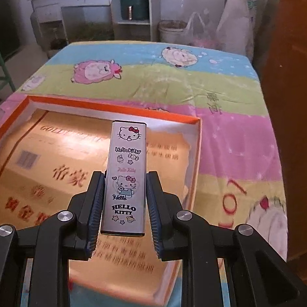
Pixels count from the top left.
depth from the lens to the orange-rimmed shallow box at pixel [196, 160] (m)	0.22
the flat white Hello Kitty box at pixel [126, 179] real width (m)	0.02
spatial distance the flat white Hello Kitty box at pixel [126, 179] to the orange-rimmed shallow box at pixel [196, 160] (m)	0.13
